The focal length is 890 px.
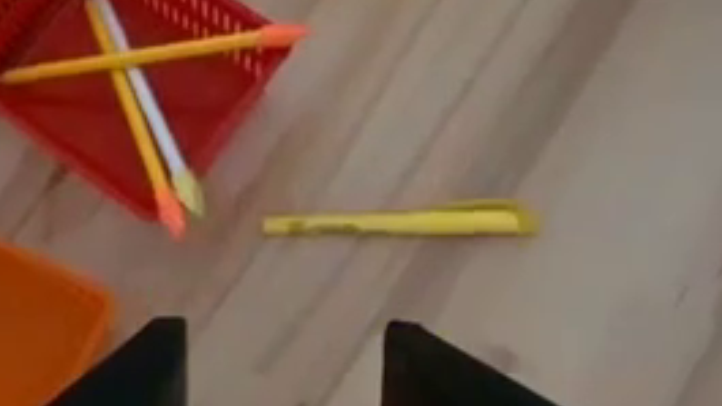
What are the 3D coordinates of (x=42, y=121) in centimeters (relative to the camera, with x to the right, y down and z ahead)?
(-17.3, -4.4, 45.8)

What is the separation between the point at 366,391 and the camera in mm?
439

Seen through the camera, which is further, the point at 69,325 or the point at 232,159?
the point at 232,159

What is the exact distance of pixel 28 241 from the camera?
1.469ft

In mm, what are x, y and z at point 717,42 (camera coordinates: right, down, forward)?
(182, -83, 494)

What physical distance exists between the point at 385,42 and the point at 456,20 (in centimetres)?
4.0

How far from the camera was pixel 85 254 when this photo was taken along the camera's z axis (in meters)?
0.448

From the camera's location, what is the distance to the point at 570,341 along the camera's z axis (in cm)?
45.0

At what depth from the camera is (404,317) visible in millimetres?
449

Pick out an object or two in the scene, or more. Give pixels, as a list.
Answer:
- red slotted bin [55,118]

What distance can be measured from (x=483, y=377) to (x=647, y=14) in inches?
17.45

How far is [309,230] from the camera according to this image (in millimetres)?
455

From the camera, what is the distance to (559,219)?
46.6 cm

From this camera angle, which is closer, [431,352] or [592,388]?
[431,352]

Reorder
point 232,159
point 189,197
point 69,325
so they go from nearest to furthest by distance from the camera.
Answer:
1. point 189,197
2. point 69,325
3. point 232,159

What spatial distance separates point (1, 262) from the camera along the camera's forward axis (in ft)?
1.383

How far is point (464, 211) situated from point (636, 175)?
3.57 inches

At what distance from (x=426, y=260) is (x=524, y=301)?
51mm
